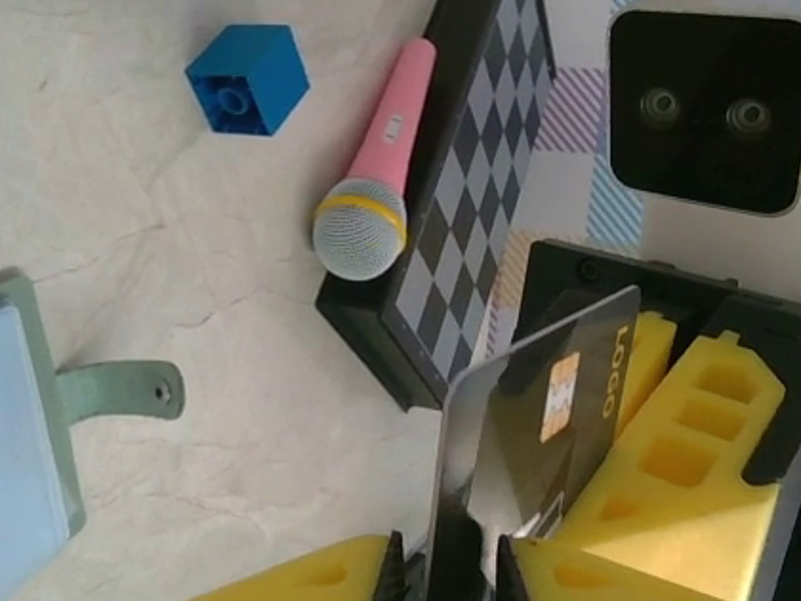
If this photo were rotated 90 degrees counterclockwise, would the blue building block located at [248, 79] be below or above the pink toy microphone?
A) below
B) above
A
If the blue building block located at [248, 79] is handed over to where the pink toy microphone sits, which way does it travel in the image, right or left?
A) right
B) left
A
